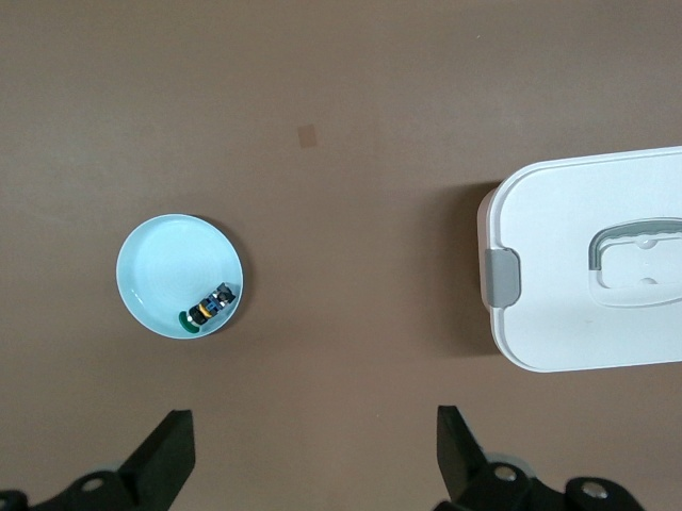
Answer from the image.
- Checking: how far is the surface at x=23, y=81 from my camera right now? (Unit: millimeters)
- About 571 mm.
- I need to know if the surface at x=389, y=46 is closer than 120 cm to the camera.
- Yes.
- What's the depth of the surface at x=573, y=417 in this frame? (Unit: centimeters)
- The camera is 63.6 cm from the surface at x=573, y=417.
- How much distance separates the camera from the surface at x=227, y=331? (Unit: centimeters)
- 62.5 cm from the camera.
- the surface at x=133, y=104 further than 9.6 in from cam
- Yes.
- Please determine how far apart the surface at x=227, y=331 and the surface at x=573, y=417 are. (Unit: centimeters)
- About 55.0 cm apart.
